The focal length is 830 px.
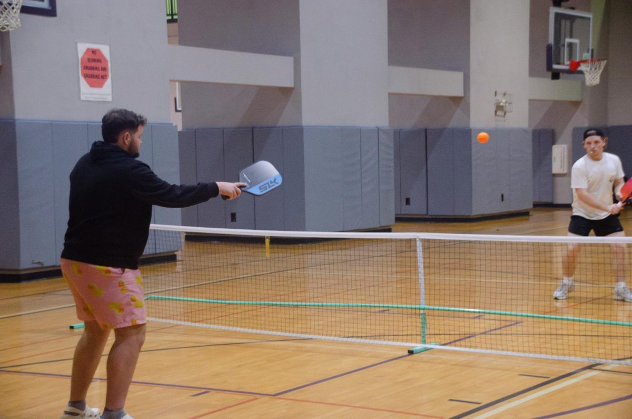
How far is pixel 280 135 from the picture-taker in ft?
52.6

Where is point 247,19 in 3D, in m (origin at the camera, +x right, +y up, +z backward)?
(-1.37, 3.78, -16.50)

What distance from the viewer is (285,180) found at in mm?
16062

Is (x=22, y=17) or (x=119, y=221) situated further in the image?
(x=22, y=17)

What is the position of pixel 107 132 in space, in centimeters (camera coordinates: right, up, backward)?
(-112, 41, -446)

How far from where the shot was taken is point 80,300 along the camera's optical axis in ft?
14.6

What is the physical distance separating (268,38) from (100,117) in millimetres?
4698

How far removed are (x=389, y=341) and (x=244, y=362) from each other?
1345 mm

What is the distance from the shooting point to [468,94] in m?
19.9

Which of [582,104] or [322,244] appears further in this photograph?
[582,104]

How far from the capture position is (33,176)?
1178cm

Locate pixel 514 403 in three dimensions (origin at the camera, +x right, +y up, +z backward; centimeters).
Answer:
(119, -116, -498)

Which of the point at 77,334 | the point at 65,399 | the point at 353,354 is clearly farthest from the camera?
the point at 77,334

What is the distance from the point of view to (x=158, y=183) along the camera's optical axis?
4.32 metres

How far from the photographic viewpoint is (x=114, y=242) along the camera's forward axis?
4.30 metres

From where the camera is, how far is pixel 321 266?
41.5 ft

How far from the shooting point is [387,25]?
21047 mm

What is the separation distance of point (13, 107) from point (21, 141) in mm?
487

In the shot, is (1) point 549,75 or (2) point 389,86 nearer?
(2) point 389,86

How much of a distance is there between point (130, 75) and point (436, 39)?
9.65m

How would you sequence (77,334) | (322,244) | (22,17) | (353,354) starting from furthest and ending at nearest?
(322,244)
(22,17)
(77,334)
(353,354)

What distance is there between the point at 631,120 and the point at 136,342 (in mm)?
22976

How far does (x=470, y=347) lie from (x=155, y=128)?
819cm
